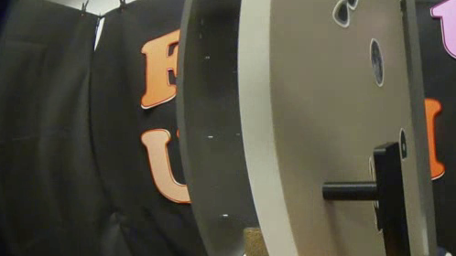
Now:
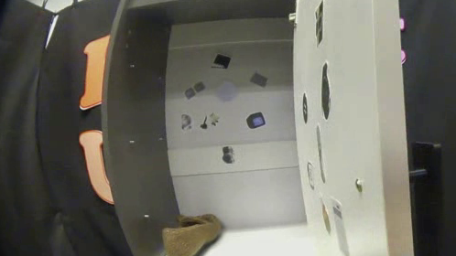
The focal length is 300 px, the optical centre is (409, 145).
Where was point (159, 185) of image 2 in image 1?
[237, 183]
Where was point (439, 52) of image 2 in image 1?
out of view
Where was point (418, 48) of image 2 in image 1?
out of view
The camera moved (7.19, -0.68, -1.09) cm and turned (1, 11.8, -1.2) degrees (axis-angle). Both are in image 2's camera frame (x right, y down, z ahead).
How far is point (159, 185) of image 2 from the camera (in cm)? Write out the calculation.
In image 1: (237, 183)
Lens distortion: too large to triangulate
Estimated depth ≈ 48.5 cm
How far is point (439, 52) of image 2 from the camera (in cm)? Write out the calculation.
In image 1: out of view, so can't triangulate
Estimated depth ≈ 108.0 cm
